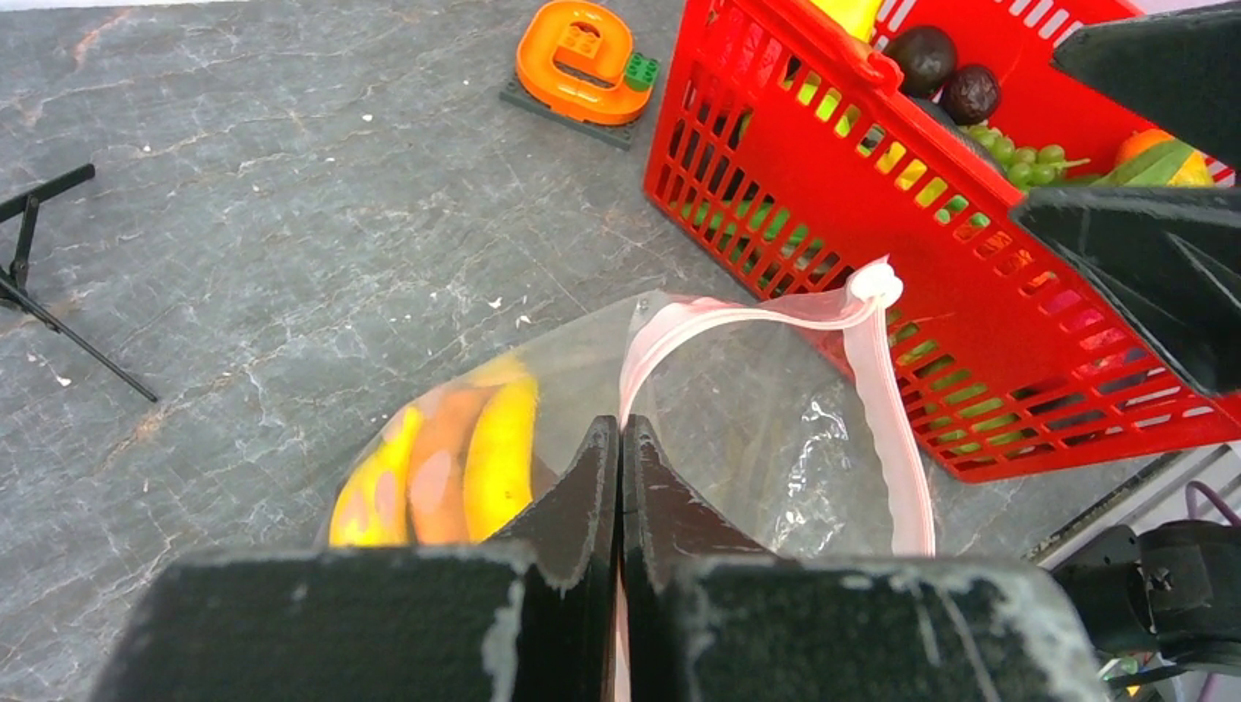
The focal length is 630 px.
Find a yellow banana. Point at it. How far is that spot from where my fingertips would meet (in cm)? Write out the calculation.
Where the fingertips would meet: pixel (622, 432), depth ≈ 14.9 cm
Yellow banana: pixel (502, 442), depth ≈ 30.6 cm
Forward = object depth - fingertip depth = 30.6 - 14.9 = 15.7 cm
Right of the fingertips ≈ -6.0 cm
Down from the fingertips ≈ 2.5 cm
Straight-line distance = √(forward² + right² + down²) = √(15.7² + (-6.0)² + 2.5²) = 17.0 cm
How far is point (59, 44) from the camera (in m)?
0.477
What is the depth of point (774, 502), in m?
0.477
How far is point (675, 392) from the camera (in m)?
0.491
